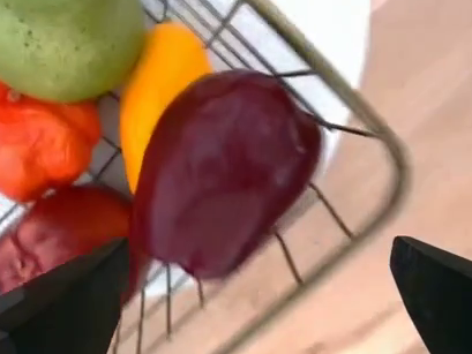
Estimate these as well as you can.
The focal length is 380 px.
Is the green pear still farther away than 0.11 m along the line the tool tip is pointing? no
Teleop question: on the wrist feed, do I drive up or down to aim at the green pear? up
Tell me which way, left or right, the TCP should go for the green pear. left
